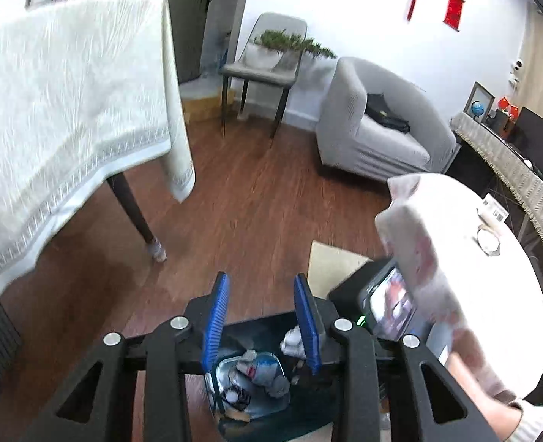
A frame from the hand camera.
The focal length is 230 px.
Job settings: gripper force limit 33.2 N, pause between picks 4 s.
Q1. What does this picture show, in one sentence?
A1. A gripper with dark jaws and blue strips is held over a dark open container of small items in a room with a wooden floor, cloth-covered tables and grey seats.

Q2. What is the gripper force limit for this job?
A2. The gripper force limit is 33.2 N.

Q3. Tell me whether the spot at (82,145) is closer to the camera than the spot at (152,318).
A3. yes

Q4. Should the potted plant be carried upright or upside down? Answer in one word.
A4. Upright

